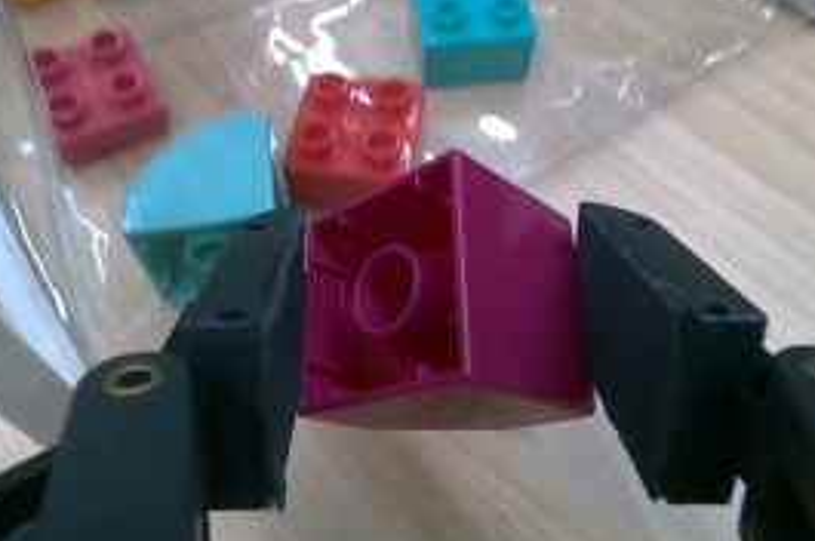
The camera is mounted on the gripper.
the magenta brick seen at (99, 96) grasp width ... 2.7 cm
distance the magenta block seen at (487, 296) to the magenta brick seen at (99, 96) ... 13.5 cm
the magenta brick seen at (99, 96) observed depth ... 17.9 cm
